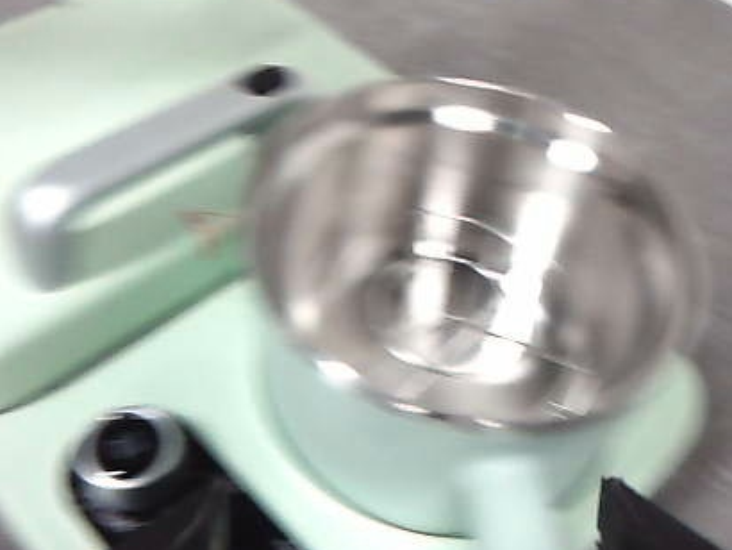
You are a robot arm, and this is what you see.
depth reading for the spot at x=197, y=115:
32 cm.
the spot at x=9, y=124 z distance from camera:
36 cm.
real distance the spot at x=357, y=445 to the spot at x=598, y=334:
11 cm.
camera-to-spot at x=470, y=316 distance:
31 cm.
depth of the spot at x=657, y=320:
27 cm.
